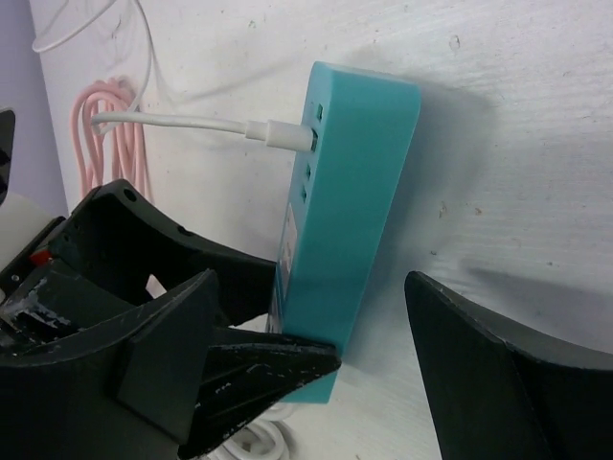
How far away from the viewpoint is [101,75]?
0.403 metres

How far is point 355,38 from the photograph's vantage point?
0.569ft

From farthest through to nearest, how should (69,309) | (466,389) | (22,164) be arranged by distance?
(22,164) → (69,309) → (466,389)

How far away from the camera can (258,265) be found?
20.2 centimetres

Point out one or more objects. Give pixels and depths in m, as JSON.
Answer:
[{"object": "strip", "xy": [354, 211], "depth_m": 0.135}, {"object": "plug", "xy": [278, 131], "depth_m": 0.134}]

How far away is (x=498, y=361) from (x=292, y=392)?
0.126 m

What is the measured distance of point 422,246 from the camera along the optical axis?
6.62 inches

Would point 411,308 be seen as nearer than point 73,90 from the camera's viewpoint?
Yes

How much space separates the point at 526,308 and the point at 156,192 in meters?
0.320

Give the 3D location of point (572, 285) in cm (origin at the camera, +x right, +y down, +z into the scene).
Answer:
(9.0, 1.7, 13.0)

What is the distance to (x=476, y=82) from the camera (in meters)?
0.140

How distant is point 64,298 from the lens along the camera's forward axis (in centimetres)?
12.1

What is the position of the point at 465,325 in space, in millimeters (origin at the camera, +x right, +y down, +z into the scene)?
(36, 21, 90)

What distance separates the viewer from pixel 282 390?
164 millimetres

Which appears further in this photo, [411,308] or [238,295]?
[238,295]

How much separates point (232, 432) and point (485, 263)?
0.426ft

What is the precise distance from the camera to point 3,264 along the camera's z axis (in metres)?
0.130

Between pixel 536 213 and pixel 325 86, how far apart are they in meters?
0.087
